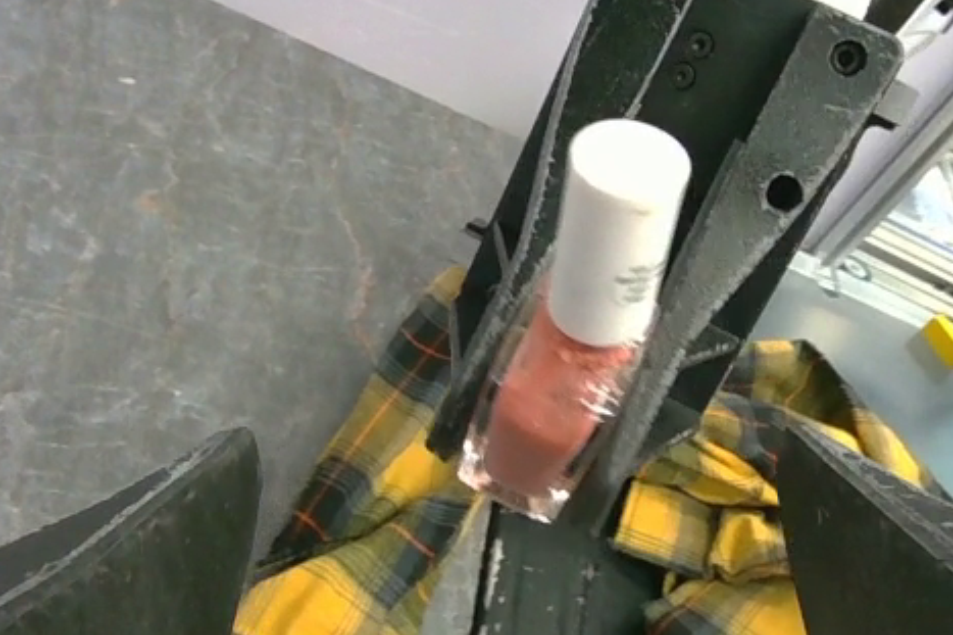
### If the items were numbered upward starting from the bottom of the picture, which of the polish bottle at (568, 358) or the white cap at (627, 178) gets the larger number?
the white cap

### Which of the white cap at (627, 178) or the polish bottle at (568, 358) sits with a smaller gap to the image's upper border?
the white cap

